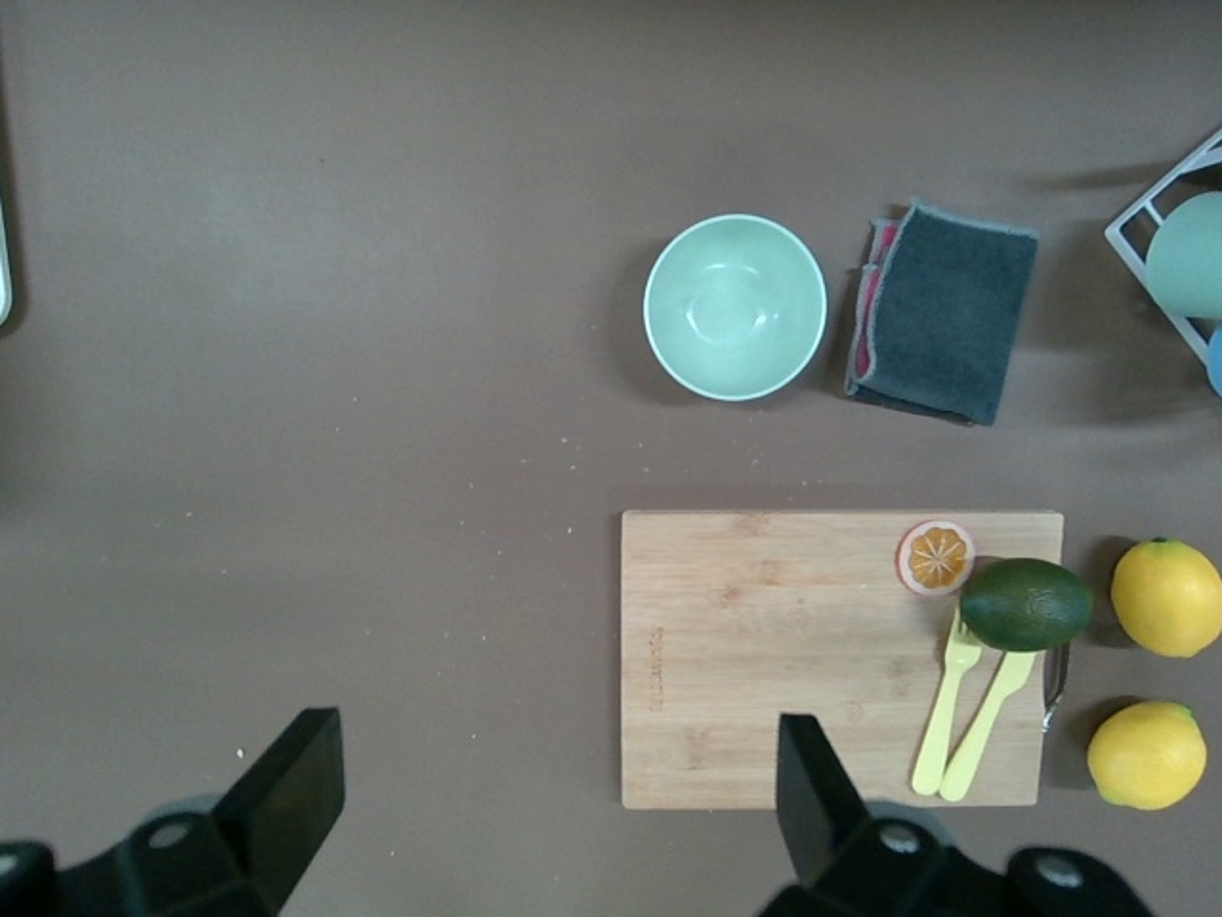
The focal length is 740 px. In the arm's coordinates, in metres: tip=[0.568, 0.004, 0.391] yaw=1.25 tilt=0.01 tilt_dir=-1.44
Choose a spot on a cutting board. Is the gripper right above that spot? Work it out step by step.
Cutting board: pixel (757, 616)
Going straight down, the gripper lands at: (601, 477)
Offset right in the image ≈ 0.116 m
Offset up in the image ≈ -0.105 m
Image right, in the arm's axes = (cos(yaw), sin(yaw)) = (cos(1.25), sin(1.25)) = (0.315, 0.949)
Image up, in the arm's axes = (-sin(yaw), cos(yaw)) = (-0.949, 0.315)
Move = offset right * image right + offset up * image up = 0.116 * (0.315, 0.949) + (-0.105) * (-0.949, 0.315) = (0.136, 0.077) m
Target = tip + move = (0.568, 0.004) + (0.136, 0.077) = (0.704, 0.081) m
Length of the move = sqrt(0.136^2 + 0.077^2) = 0.156 m
Lined up (within 0.02 m)? 0.156 >= 0.02, so no
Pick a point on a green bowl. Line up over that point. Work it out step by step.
Green bowl: pixel (736, 297)
Going straight down, the gripper lands at: (601, 477)
Offset right in the image ≈ 0.098 m
Offset up in the image ≈ 0.131 m
Image right, in the arm's axes = (cos(yaw), sin(yaw)) = (cos(1.25), sin(1.25)) = (0.315, 0.949)
Image up, in the arm's axes = (-sin(yaw), cos(yaw)) = (-0.949, 0.315)
Move = offset right * image right + offset up * image up = 0.098 * (0.315, 0.949) + 0.131 * (-0.949, 0.315) = (-0.093, 0.134) m
Target = tip + move = (0.568, 0.004) + (-0.093, 0.134) = (0.475, 0.138) m
Length of the move = sqrt((-0.093)^2 + 0.134^2) = 0.163 m
Lined up before the move (within 0.02 m)? 0.163 >= 0.02, so no
